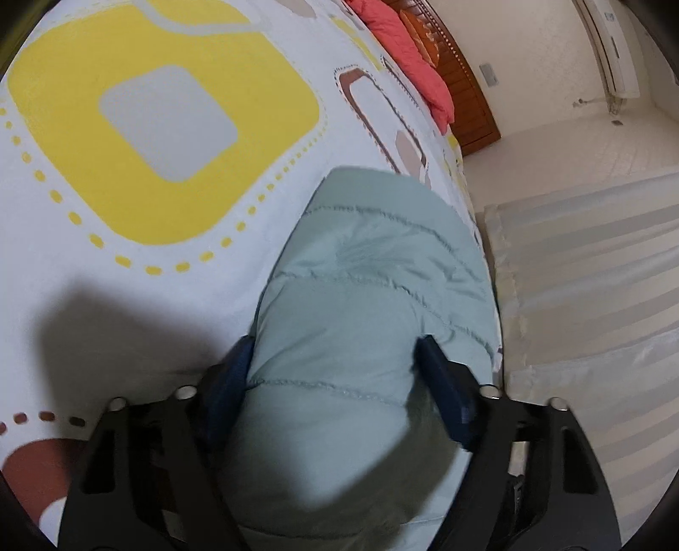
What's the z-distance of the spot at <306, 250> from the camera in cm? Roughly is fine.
13 cm
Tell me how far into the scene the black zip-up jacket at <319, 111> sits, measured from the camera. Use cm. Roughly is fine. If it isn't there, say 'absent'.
absent
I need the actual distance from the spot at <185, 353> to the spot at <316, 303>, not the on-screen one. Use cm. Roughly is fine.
6 cm
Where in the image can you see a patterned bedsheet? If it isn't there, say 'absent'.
<169, 140>
